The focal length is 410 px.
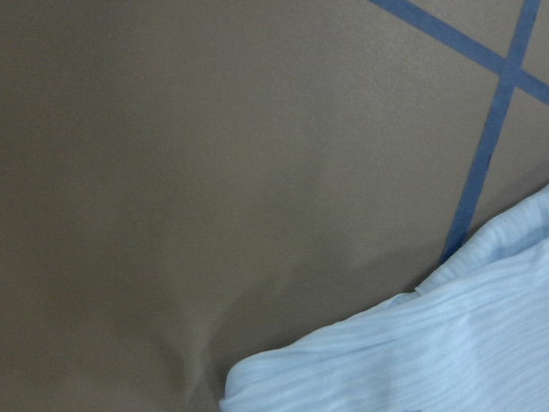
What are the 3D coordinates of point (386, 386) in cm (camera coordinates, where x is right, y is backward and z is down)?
(4.6, -16.8, 7.4)

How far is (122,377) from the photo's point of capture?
0.151 meters

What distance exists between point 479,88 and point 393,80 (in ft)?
0.149

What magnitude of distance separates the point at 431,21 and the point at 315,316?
142mm

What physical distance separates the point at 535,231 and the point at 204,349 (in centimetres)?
15.9

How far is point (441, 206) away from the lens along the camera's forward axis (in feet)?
0.608

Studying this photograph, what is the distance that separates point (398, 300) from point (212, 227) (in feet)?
0.273

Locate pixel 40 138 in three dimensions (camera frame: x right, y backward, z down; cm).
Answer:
(-8.4, -14.7, -2.4)

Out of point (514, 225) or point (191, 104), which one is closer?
point (191, 104)

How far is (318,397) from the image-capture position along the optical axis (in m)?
0.162

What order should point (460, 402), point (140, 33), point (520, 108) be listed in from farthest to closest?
point (520, 108)
point (460, 402)
point (140, 33)

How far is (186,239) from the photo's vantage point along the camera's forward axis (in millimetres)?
158

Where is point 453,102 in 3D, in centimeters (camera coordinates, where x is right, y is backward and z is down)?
(8.3, -18.9, -4.8)

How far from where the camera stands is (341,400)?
6.50 inches

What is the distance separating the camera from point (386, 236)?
7.03 inches

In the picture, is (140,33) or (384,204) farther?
(384,204)

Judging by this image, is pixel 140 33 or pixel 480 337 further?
pixel 480 337

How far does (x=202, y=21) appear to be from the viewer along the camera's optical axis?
0.163 metres

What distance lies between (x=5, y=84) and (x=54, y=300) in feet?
0.261

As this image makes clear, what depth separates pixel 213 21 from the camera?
16.4cm

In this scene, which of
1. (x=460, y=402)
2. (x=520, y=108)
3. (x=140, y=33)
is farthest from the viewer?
(x=520, y=108)

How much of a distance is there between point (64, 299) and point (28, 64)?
86 millimetres

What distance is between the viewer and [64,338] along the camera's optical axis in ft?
0.481
